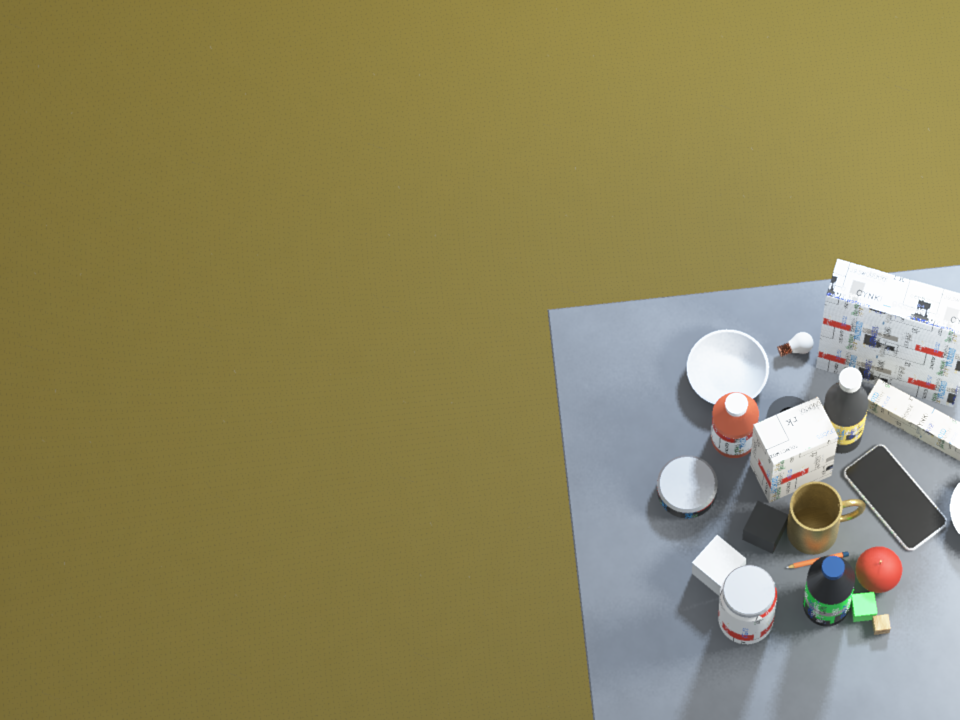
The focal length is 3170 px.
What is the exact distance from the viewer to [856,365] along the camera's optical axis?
4.473 meters

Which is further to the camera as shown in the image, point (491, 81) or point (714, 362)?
point (491, 81)

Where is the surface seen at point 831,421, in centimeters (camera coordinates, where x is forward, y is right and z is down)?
(438.3, 48.6, 8.5)

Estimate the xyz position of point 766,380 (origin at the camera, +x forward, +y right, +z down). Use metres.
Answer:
(4.498, 0.407, 0.029)

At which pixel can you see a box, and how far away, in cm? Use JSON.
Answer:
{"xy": [793, 449], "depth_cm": 431.4}

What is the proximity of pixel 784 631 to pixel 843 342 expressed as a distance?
41.0cm

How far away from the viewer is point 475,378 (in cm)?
540.9

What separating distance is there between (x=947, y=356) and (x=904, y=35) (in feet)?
4.558

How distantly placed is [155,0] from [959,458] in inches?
75.75

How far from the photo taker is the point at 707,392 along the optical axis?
451.7 centimetres

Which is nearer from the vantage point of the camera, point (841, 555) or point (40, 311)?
point (841, 555)

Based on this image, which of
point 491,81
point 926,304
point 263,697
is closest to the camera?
point 926,304

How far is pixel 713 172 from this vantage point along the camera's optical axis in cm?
552.1

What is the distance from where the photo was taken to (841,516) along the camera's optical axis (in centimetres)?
442.3

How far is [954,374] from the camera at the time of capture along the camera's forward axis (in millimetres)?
4384

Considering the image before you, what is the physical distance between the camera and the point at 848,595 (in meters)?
4.289

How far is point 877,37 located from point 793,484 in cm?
140.3

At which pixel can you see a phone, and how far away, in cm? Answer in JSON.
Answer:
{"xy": [895, 497], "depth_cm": 445.2}

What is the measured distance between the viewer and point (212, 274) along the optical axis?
5.501 meters
